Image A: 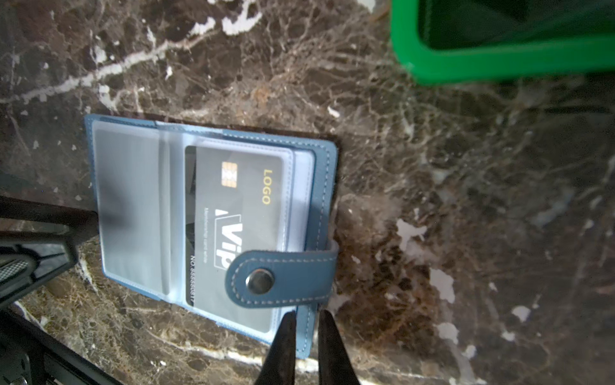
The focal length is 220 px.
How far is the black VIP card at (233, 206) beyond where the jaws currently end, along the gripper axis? 3.2 cm.
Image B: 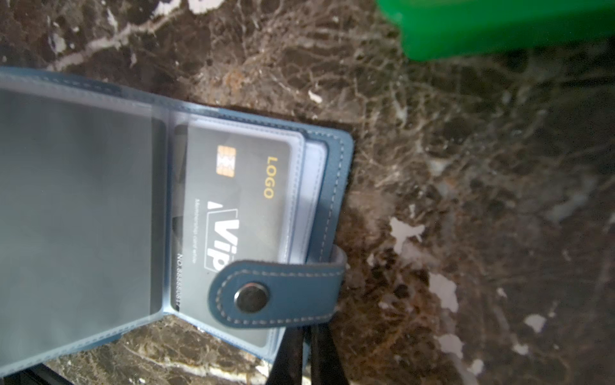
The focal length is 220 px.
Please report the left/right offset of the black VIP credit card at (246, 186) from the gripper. Left 2.3 cm.
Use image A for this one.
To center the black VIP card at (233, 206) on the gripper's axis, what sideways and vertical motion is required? Left 3.4 cm; up 3.7 cm.
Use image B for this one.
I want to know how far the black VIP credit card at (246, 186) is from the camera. 8.9 cm.
